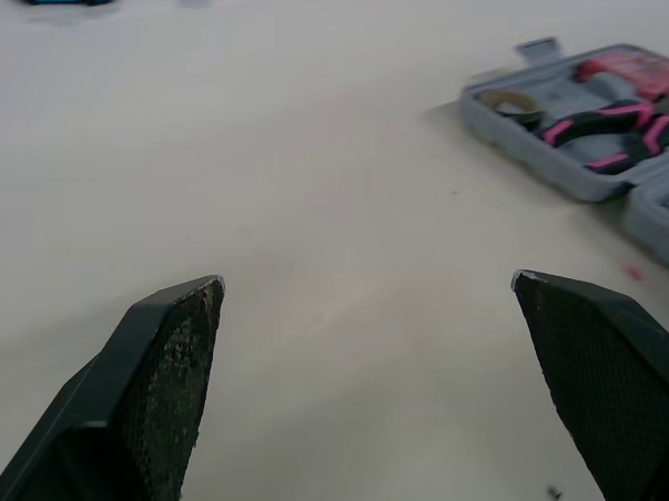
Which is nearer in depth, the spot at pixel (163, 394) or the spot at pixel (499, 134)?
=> the spot at pixel (163, 394)
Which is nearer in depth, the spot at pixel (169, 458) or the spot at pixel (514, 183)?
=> the spot at pixel (169, 458)
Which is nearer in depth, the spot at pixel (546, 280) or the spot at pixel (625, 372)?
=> the spot at pixel (625, 372)
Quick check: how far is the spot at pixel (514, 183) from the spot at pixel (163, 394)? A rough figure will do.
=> about 23 centimetres
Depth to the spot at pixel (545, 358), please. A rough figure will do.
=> about 9 centimetres
